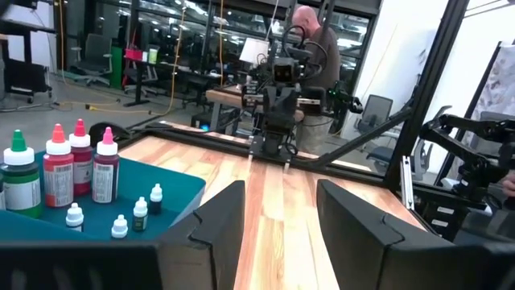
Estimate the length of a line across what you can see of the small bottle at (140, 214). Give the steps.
True size ≈ 5.0 cm
Opposite edges: (140, 197), (140, 231)
Size in the image = 231 - 197 = 34 px
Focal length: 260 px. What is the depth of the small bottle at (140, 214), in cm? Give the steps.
Distance from the camera = focal length * true size / size in the image = 260 * 5.0 / 34 = 38.2 cm
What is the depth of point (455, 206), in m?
0.77
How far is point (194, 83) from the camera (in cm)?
426.6
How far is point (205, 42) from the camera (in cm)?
409.7
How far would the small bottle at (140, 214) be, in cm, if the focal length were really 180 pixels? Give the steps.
Distance from the camera = focal length * true size / size in the image = 180 * 5.0 / 34 = 26.5 cm
